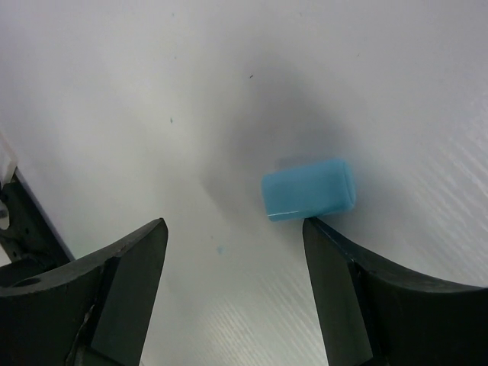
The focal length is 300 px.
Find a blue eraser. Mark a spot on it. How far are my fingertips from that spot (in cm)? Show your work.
Where the fingertips would meet: at (234, 224), depth ~ 14.9 cm
Blue eraser: at (319, 188), depth ~ 13.1 cm
Forward = object depth - fingertip depth = 13.1 - 14.9 = -1.8 cm
Right of the fingertips ~ 3.7 cm
Down from the fingertips ~ -1.8 cm
Distance = sqrt(forward**2 + right**2 + down**2) = sqrt((-1.8)**2 + 3.7**2 + (-1.8)**2) = 4.5 cm
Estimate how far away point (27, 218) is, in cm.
27.3
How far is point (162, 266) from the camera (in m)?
0.142
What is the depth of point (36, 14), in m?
0.220
